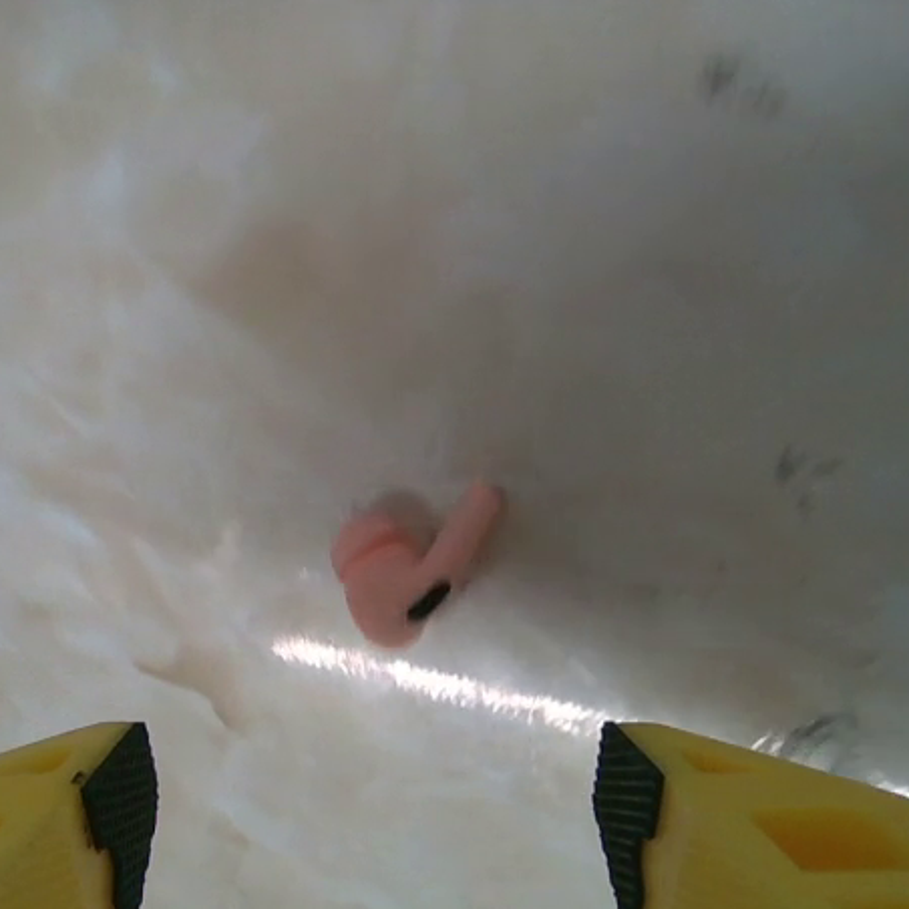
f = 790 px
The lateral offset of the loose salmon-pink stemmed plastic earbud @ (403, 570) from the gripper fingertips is 0.5 cm to the right.
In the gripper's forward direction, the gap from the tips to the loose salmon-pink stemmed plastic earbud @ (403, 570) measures 4.5 cm.
